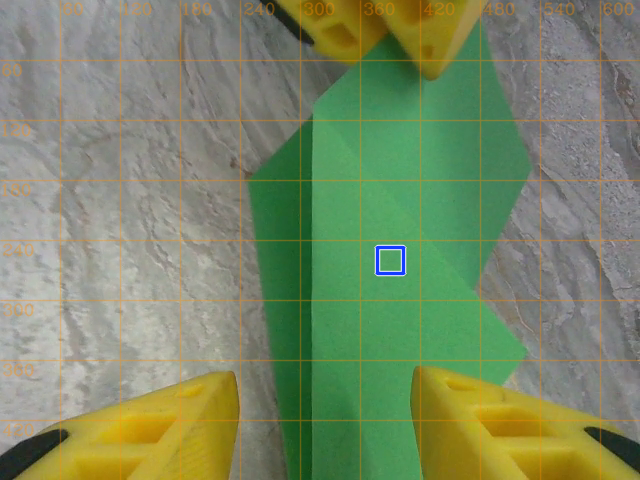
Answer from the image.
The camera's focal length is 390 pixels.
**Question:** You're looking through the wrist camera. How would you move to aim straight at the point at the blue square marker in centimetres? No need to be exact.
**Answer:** 2 cm to the right and 2 cm up

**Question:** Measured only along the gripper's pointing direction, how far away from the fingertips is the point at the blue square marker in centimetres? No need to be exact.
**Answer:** Around 3 cm

